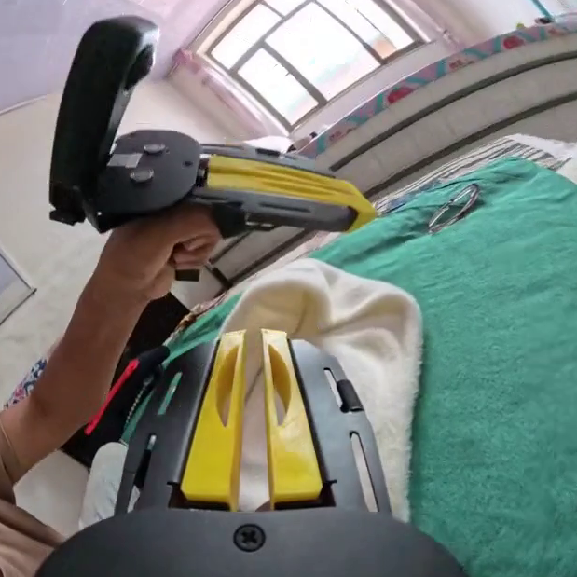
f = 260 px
Could you check if point (30, 281) is closer to the camera than 50cm? (Y/N)
Answer: N
Could you check if point (299, 115) is closer to the camera than 460cm? (Y/N)
Answer: Y
Could you check if point (296, 436) is closer to the camera than 4cm? (Y/N)
Answer: N
Could you check if point (374, 170) is closer to the camera than 230cm? (Y/N)
Answer: Y
Could you check if point (414, 159) is closer to the camera than 260cm? (Y/N)
Answer: Y
Could you check if point (132, 372) is closer to the camera than 40cm? (Y/N)
Answer: N
